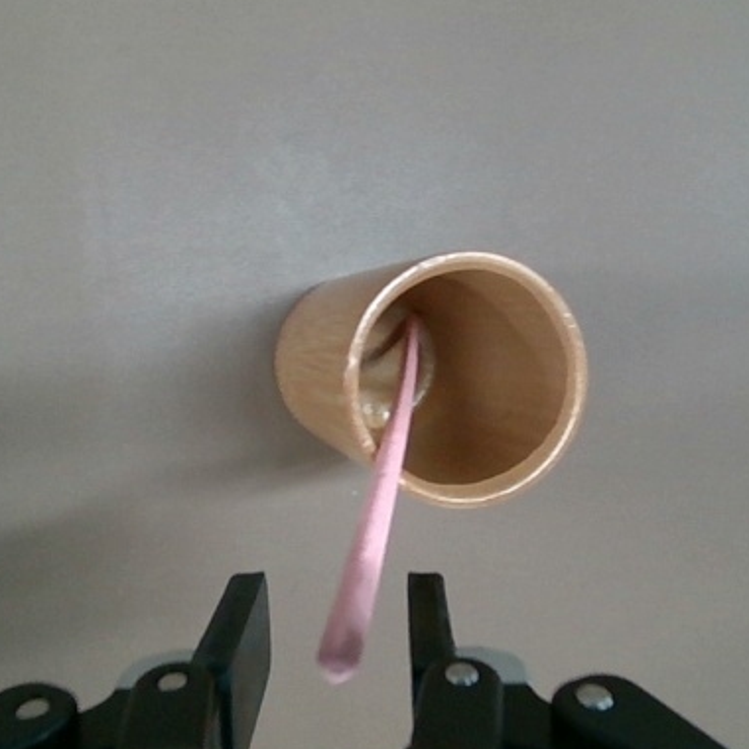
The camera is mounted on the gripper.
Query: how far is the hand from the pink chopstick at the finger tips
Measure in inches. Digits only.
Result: 0.5
